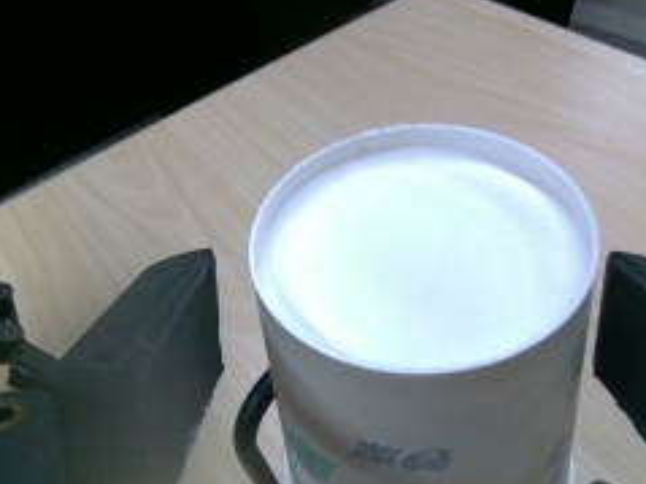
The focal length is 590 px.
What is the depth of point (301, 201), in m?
0.10
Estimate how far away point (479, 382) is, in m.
0.09
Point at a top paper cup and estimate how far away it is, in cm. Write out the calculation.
Pixel: (420, 374)
Edges: (270, 360), (584, 344)
Size in the image = sqrt((584 - 270)**2 + (360 - 344)**2) = 314 px
True size ~ 4.9 cm
Depth = focal length * true size / size in the image = 590 * 4.9 / 314 = 9.2 cm
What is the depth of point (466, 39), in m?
0.50
